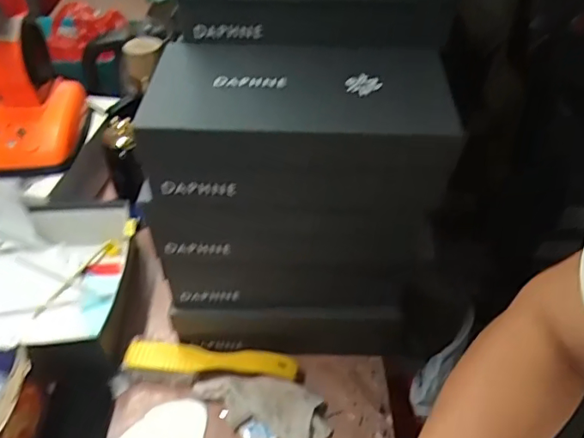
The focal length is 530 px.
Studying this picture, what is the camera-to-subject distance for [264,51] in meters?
0.566

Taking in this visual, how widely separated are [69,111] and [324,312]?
54.1cm

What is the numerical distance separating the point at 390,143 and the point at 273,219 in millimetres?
151

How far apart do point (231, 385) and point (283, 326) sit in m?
0.101

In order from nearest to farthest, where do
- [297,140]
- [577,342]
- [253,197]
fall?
[577,342], [297,140], [253,197]

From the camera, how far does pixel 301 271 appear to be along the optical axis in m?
0.628

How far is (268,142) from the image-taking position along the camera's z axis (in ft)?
1.543

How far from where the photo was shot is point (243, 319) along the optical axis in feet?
2.305

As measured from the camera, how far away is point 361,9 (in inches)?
22.09

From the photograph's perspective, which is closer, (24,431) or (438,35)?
(24,431)

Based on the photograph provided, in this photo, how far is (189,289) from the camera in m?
0.661

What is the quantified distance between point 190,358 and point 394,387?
344mm

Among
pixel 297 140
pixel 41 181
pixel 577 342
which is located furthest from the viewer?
pixel 41 181

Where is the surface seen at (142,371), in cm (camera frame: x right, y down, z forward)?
(-19.7, 20.2, 69.8)

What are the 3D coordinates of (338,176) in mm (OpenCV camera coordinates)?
(44, -40, 496)

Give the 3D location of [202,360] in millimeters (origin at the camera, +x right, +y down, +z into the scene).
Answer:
(-117, 184, 691)

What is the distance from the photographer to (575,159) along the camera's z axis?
4.695 ft

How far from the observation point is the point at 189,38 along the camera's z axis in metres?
0.573

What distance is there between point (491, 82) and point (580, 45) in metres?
0.222

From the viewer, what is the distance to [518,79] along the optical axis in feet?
3.809

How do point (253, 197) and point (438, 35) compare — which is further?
point (438, 35)

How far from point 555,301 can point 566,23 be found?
2.986ft

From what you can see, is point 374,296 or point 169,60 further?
point 374,296
